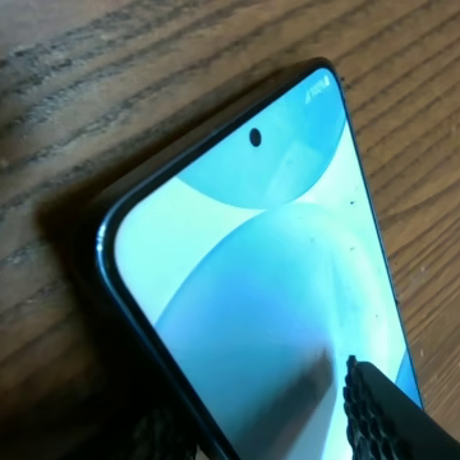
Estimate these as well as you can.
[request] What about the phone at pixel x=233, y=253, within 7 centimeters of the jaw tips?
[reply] Yes.
